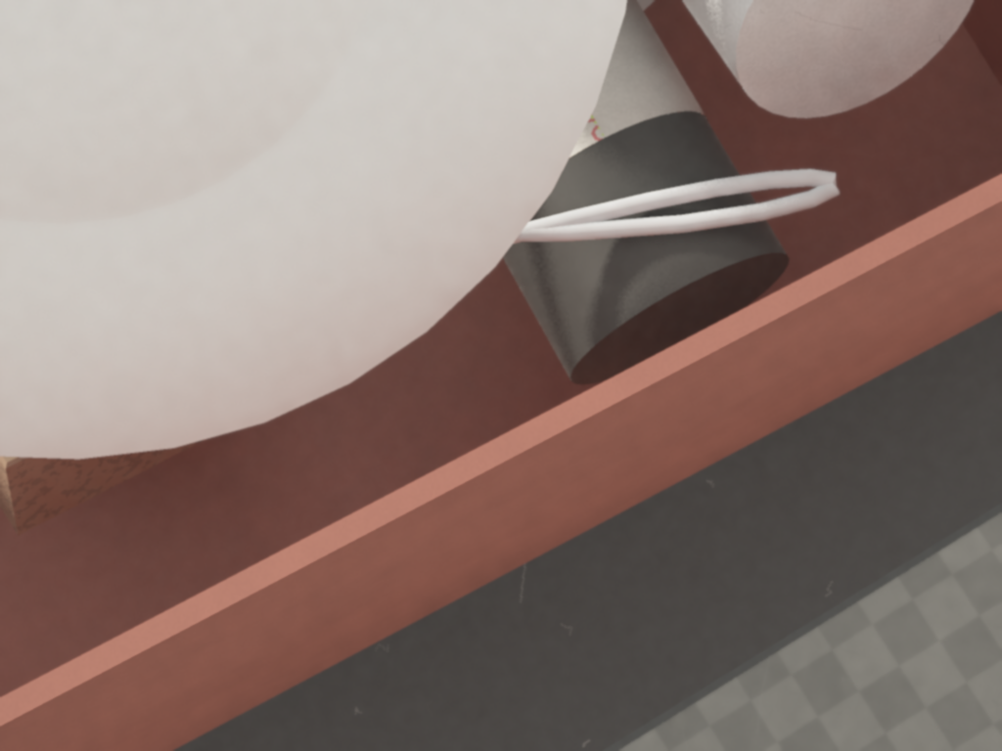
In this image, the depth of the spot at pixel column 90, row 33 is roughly 432 millimetres.
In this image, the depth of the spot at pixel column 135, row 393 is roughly 457 millimetres.
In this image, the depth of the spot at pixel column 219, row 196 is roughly 450 millimetres.
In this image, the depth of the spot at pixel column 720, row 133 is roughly 579 millimetres.
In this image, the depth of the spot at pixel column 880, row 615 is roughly 1389 millimetres.
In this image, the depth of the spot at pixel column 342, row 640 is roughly 512 millimetres.
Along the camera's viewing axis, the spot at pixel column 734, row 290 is 498 millimetres out.
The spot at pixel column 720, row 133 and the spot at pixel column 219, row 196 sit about 180 millimetres from each other.
